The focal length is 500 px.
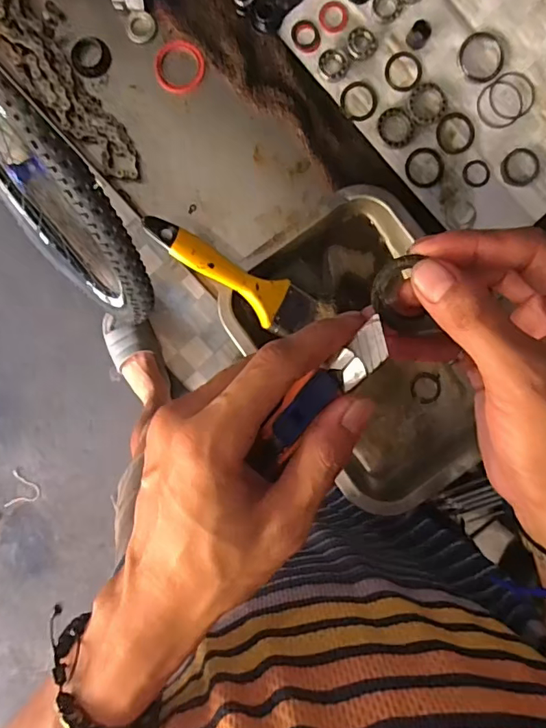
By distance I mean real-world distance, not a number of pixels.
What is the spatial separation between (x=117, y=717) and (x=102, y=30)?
0.526 meters

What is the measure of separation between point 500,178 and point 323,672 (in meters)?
0.445

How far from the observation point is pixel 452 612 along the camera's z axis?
0.290m

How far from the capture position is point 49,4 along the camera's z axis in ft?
1.497

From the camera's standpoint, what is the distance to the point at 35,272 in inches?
52.02

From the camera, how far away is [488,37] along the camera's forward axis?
0.464m

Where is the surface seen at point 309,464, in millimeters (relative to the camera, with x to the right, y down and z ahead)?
(16, 43, 218)

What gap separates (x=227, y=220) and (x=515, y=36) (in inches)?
12.33

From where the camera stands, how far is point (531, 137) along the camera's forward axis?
1.544 ft

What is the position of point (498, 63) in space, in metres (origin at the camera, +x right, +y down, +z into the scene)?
(0.210, -0.279, 0.467)

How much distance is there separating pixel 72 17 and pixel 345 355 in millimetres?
443

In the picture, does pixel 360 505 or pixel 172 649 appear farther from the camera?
pixel 360 505

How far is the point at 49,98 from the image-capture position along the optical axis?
449mm

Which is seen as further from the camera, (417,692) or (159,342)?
(159,342)

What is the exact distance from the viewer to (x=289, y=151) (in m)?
0.470

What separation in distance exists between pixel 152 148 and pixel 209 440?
0.361 m

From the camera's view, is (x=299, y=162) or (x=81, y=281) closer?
(x=299, y=162)

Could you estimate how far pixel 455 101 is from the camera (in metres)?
0.468

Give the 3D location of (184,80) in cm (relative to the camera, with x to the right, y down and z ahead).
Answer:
(-8.1, -26.1, 46.2)

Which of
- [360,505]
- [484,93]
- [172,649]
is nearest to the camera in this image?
[172,649]

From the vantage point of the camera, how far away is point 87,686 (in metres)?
0.232

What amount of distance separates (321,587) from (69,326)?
1189 mm

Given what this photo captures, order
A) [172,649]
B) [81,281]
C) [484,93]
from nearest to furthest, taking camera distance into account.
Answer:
[172,649]
[484,93]
[81,281]
